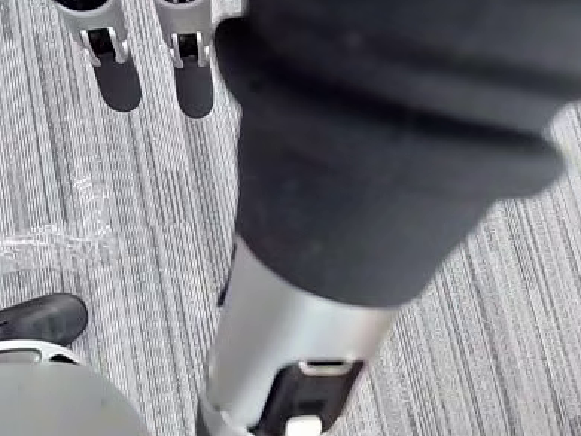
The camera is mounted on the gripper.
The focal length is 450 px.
Prompt: Range to the spot at pixel (203, 154)? (in cm) Answer in JSON.
Response: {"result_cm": 63.8}

Prompt: What's the z-distance of the spot at pixel (45, 158) from the camera? (in cm) Answer in JSON.
Response: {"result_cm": 53.1}

Prompt: How far away does the spot at pixel (447, 366) sit from the point where this was shot? (in cm) Answer in JSON.
Response: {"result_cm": 81.3}

Prompt: Tell me how far it is between the spot at pixel (23, 198) and the spot at pixel (203, 154). (in cm) Answer in JSON.
Response: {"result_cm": 24.2}

Prompt: Please compute the straight-line distance between the spot at pixel (291, 363) and the spot at pixel (118, 88). (in cm) Answer in JSON.
Response: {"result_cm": 14.5}

Prompt: How long would a straight line from the spot at pixel (447, 366) to the spot at pixel (240, 433) be? (in cm) Answer in JSON.
Response: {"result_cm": 79.6}

Prompt: Determine whether the spot at pixel (240, 433) is positioned at a distance of less than 6 centimeters from the camera. Answer in JSON.
Response: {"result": false}

Prompt: Camera distance of the spot at pixel (291, 363)? (in cm) Answer in JSON.
Response: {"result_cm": 7.0}

